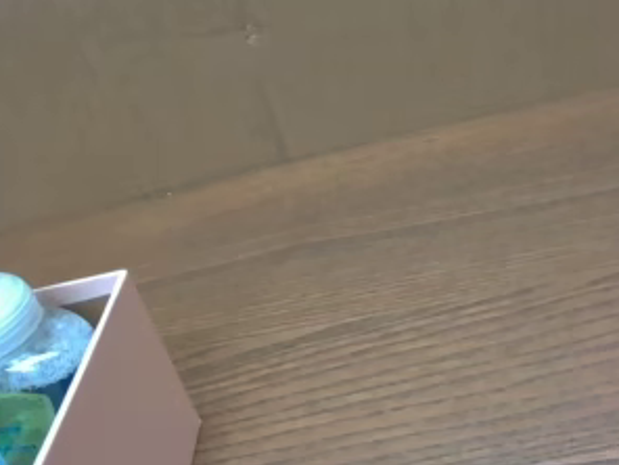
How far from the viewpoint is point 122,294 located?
0.317 m

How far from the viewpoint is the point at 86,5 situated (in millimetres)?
573

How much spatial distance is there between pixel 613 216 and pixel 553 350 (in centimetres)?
12.6

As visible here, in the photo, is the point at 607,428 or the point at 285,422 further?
the point at 285,422

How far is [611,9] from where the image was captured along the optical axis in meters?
0.554

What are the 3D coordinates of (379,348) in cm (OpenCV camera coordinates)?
(3.9, 6.5, 39.1)

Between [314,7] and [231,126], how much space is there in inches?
5.34

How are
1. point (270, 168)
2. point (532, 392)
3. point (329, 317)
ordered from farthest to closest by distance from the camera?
point (270, 168) > point (329, 317) > point (532, 392)

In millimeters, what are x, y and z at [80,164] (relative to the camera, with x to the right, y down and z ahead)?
(-223, -67, 654)

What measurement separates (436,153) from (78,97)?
330 mm

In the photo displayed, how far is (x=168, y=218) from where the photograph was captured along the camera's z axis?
2.004ft

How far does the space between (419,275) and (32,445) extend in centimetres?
24.4

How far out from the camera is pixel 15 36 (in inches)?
23.24

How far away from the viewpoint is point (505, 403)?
333 millimetres

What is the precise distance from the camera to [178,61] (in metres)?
0.596

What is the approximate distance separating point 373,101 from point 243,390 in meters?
0.314

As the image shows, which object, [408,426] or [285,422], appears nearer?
[408,426]

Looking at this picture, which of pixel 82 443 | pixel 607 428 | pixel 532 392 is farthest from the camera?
pixel 532 392

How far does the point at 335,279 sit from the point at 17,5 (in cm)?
37.5

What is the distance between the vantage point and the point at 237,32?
580 mm

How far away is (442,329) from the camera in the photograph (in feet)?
1.274

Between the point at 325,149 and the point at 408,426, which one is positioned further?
the point at 325,149

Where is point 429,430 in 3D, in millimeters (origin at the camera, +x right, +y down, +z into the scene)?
(57, 94, 333)
